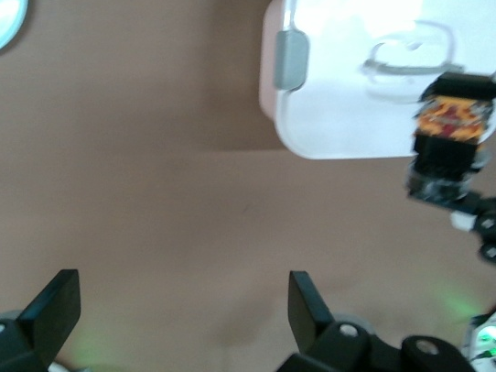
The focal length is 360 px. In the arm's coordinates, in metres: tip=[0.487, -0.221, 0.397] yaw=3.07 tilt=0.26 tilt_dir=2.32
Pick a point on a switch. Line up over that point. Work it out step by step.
Switch: at (455, 118)
Where the gripper would land: (149, 131)
Offset right in the picture ≈ 0.257 m
Offset up in the picture ≈ 0.051 m
Picture right, in the arm's axes = (cos(yaw), sin(yaw)) = (cos(3.07), sin(3.07)) = (-0.997, 0.072)
Picture up, in the arm's axes = (-sin(yaw), cos(yaw)) = (-0.072, -0.997)
Move = offset right × picture right + offset up × picture up = 0.257 × (-0.997, 0.072) + 0.051 × (-0.072, -0.997) = (-0.260, -0.032) m
New position = tip + move = (0.487, -0.221) + (-0.260, -0.032) = (0.227, -0.253) m
Length of the move = √((-0.260)² + (-0.032)²) = 0.262 m
Lined up before the move (within 0.02 m)? 0.262 ≥ 0.02, so no
